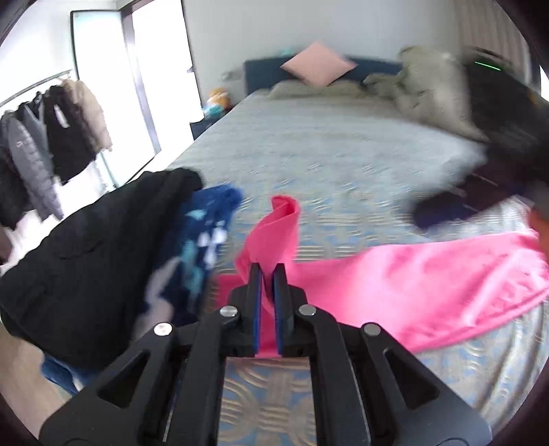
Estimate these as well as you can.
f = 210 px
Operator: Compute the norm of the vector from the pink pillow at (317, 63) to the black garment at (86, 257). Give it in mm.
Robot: 1807 mm
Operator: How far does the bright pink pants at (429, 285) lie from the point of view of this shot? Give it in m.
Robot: 0.167 m
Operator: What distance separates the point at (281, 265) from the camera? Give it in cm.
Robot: 11.5 cm
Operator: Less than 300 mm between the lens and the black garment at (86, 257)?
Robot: Yep
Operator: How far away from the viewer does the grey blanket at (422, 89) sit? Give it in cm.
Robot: 61.1 cm
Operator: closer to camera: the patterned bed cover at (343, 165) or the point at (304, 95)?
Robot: The patterned bed cover at (343, 165)
